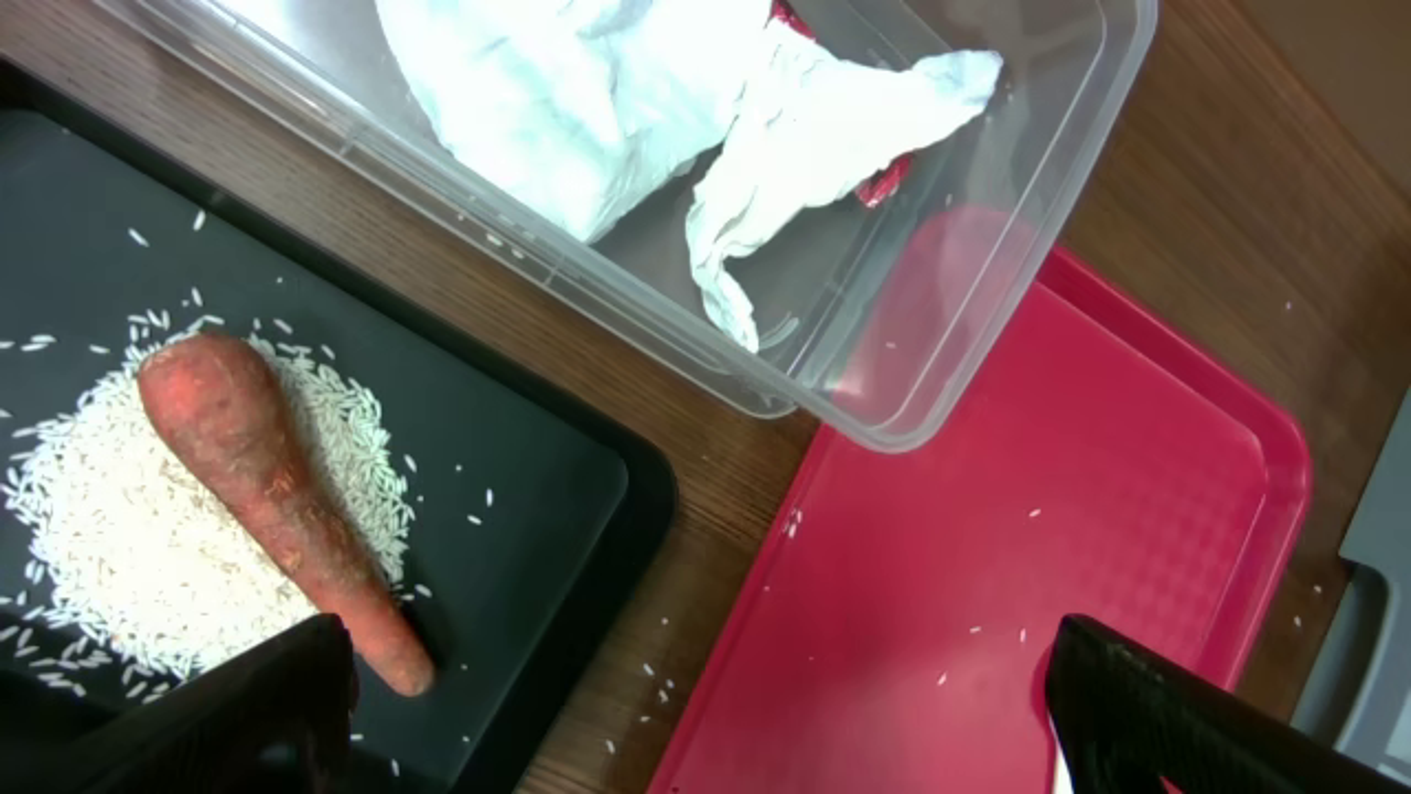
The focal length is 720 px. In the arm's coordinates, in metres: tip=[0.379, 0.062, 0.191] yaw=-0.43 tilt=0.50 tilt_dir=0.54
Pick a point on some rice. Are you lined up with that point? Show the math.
Rice: at (173, 592)
Going straight down, the gripper lands at: (555, 459)
Gap right in the picture ≈ -0.132 m
Gap up in the picture ≈ -0.042 m
Picture right, in the arm's axes = (cos(yaw), sin(yaw)) = (cos(-0.43), sin(-0.43)) = (0.909, -0.417)
Picture up, in the arm's axes = (-sin(yaw), cos(yaw)) = (0.417, 0.909)
Move = gap right · picture right + gap up · picture up = -0.132 · (0.909, -0.417) + (-0.042) · (0.417, 0.909) = (-0.138, 0.017) m
Target = tip + move = (0.379, 0.062) + (-0.138, 0.017) = (0.241, 0.079) m
Distance to move = √((-0.138)² + 0.017²) = 0.139 m
Lined up (within 0.02 m)? 0.139 ≥ 0.02, so no
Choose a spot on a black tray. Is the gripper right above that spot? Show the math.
Black tray: at (532, 574)
Going straight down, the gripper lands at: (555, 459)
Gap right in the picture ≈ -0.009 m
Gap up in the picture ≈ -0.046 m
Picture right, in the arm's axes = (cos(yaw), sin(yaw)) = (cos(-0.43), sin(-0.43)) = (0.909, -0.417)
Picture up, in the arm's axes = (-sin(yaw), cos(yaw)) = (0.417, 0.909)
Move = gap right · picture right + gap up · picture up = -0.009 · (0.909, -0.417) + (-0.046) · (0.417, 0.909) = (-0.027, -0.038) m
Target = tip + move = (0.379, 0.062) + (-0.027, -0.038) = (0.352, 0.024) m
Distance to move = √((-0.027)² + (-0.038)²) = 0.047 m
Lined up (within 0.02 m)? 0.047 ≥ 0.02, so no
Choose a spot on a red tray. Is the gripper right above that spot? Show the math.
Red tray: at (1099, 497)
Going straight down, the gripper lands at: (555, 459)
Gap right in the picture ≈ 0.279 m
Gap up in the picture ≈ -0.028 m
Picture right, in the arm's axes = (cos(yaw), sin(yaw)) = (cos(-0.43), sin(-0.43)) = (0.909, -0.417)
Picture up, in the arm's axes = (-sin(yaw), cos(yaw)) = (0.417, 0.909)
Move = gap right · picture right + gap up · picture up = 0.279 · (0.909, -0.417) + (-0.028) · (0.417, 0.909) = (0.242, -0.142) m
Target = tip + move = (0.379, 0.062) + (0.242, -0.142) = (0.621, -0.080) m
Distance to move = √(0.242² + (-0.142)²) = 0.281 m
Lined up (within 0.02 m)? 0.281 ≥ 0.02, so no
